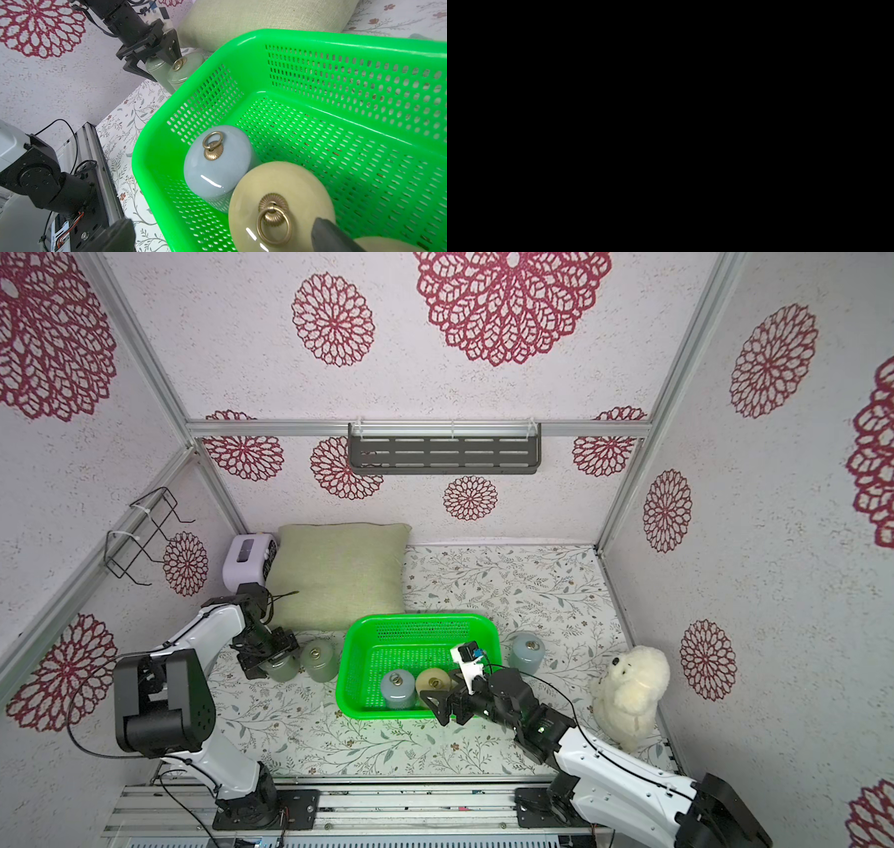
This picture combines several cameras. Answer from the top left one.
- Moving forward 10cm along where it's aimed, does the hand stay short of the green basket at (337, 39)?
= yes
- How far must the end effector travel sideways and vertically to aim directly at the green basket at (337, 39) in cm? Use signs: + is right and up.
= [+12.7, +6.8]
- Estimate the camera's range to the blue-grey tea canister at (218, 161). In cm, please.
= 19.3
